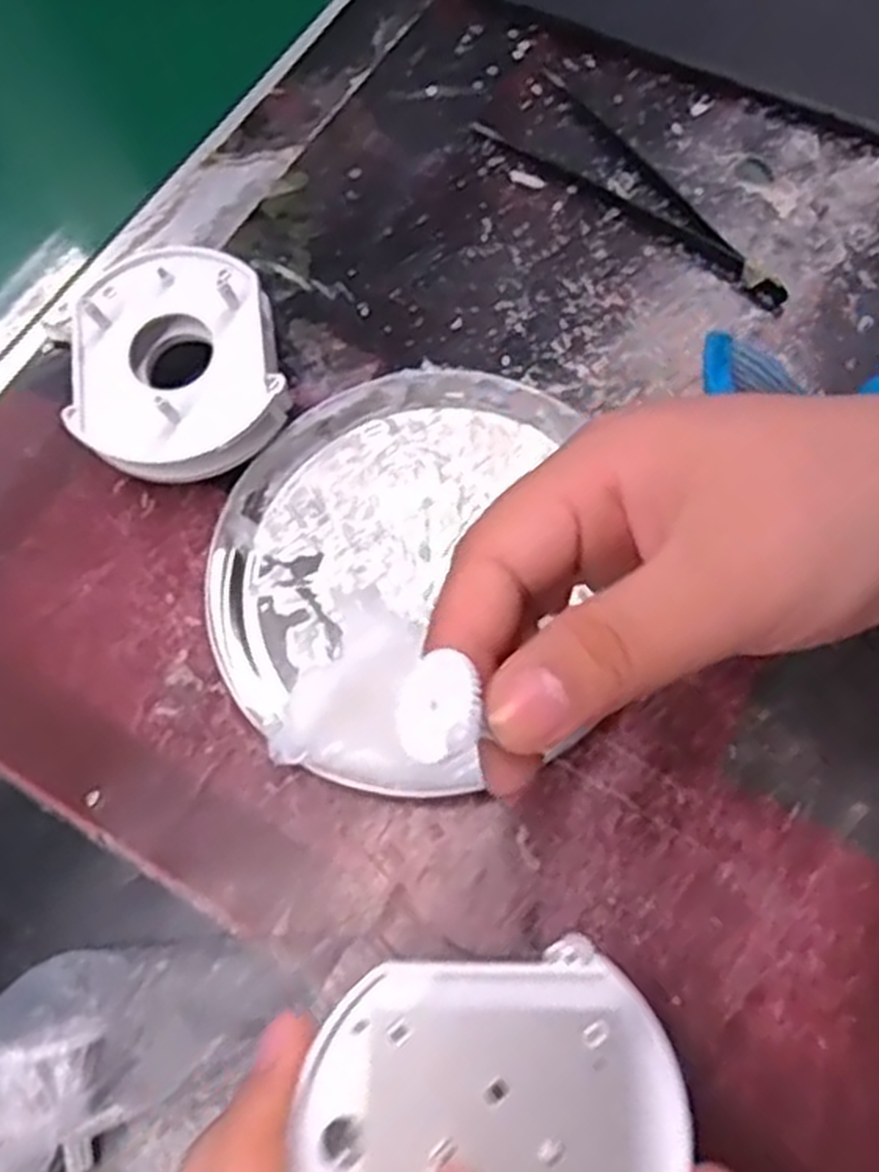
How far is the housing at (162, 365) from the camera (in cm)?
31.5
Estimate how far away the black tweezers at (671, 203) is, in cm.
35.7
